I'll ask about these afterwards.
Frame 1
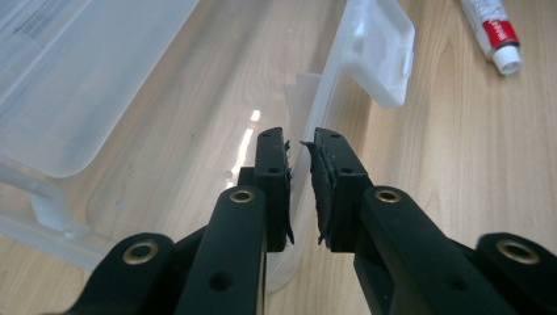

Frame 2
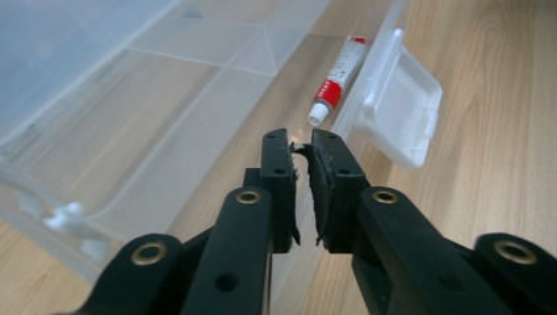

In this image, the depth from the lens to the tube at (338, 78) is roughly 26.6 centimetres.
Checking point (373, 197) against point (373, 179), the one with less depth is point (373, 197).
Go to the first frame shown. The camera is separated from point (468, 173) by 19.1 centimetres.
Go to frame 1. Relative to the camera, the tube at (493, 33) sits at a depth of 22.0 centimetres.
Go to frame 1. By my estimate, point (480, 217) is 17.8 centimetres from the camera.
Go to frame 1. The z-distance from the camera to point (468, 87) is 22.2 centimetres.
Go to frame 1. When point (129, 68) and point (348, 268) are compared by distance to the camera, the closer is point (348, 268).
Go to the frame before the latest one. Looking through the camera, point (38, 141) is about 26.5 centimetres away.
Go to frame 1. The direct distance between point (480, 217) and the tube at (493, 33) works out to 14.6 centimetres.
